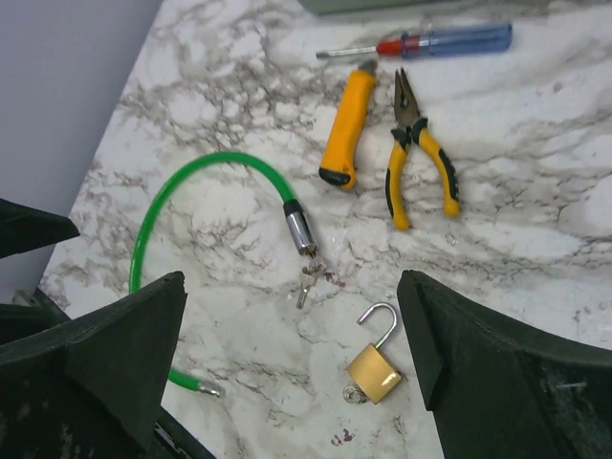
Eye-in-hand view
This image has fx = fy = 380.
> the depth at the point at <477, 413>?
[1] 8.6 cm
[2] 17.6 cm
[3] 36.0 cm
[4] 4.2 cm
1
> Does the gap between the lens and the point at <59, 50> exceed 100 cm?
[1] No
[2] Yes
1
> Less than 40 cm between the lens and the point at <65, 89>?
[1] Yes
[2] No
2
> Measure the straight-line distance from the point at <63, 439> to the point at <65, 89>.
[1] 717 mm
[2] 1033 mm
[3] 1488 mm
1
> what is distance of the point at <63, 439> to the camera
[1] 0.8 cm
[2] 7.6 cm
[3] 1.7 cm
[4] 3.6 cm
2
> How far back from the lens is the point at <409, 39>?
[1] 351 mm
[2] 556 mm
1
